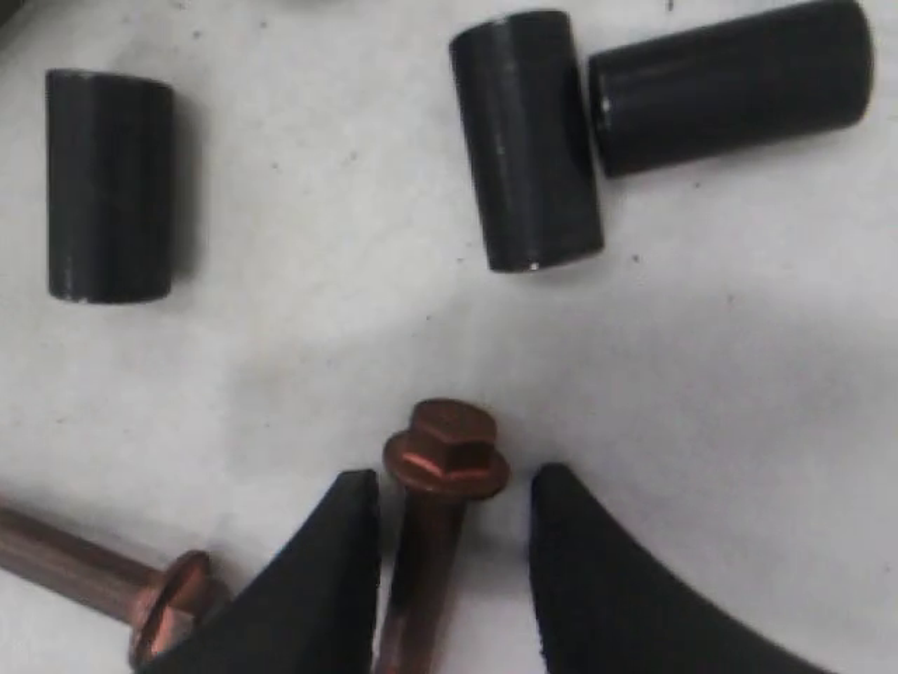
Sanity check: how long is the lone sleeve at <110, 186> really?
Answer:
Around 1.2 inches long.
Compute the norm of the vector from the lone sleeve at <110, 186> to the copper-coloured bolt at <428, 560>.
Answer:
Estimated: 2.9 inches.
